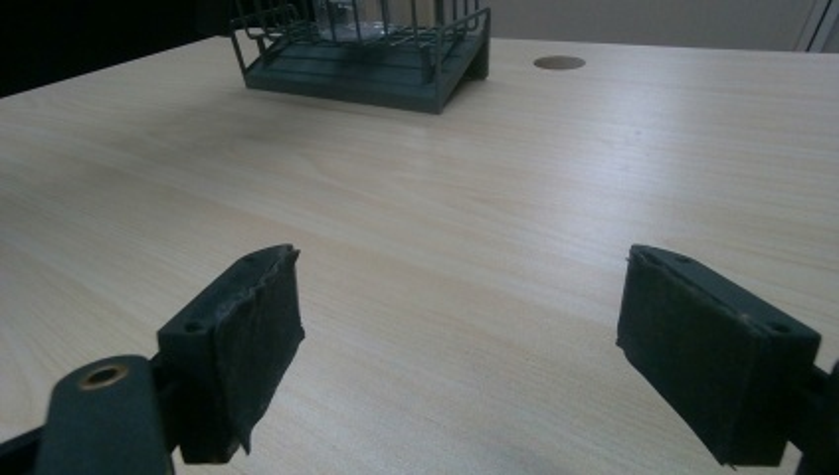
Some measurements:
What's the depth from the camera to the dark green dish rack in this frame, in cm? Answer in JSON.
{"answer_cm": 36.3}
